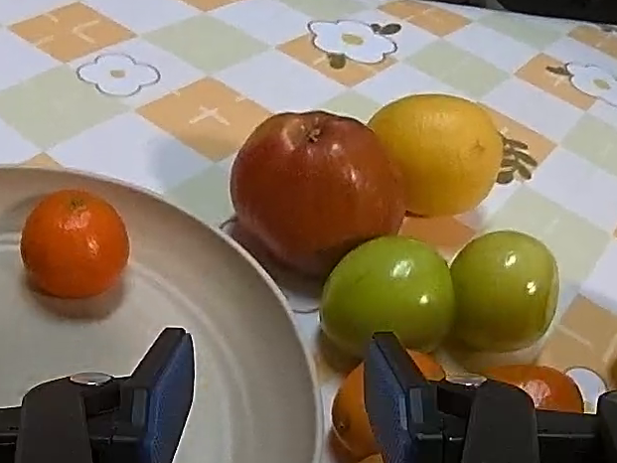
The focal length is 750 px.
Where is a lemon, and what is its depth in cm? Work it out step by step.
Position in the image: (446, 148)
Edge pixels: (418, 94), (469, 208)
Size in pixels = sqrt((469 - 418)^2 + (208 - 94)^2) = 125 px
Physical size ≈ 5.4 cm
Depth = focal length * physical size / size in pixels = 750 * 5.4 / 125 = 32.4 cm
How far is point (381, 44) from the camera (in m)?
0.473
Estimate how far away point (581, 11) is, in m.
1.239
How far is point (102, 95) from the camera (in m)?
0.373
